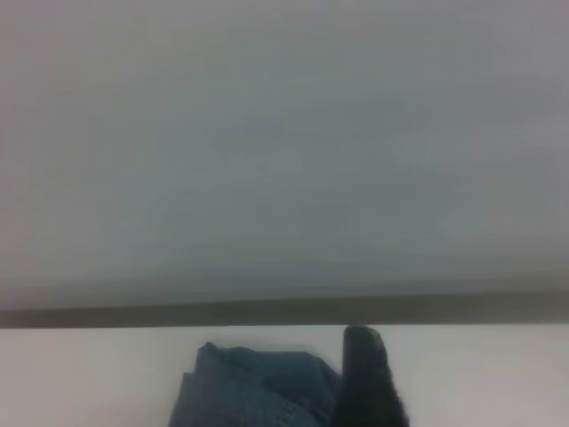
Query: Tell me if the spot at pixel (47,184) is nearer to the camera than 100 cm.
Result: Yep.
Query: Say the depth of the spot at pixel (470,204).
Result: Around 56.4 cm.
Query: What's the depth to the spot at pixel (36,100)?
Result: Around 55.2 cm.
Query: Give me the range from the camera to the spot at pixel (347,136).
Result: Around 52.5 cm.
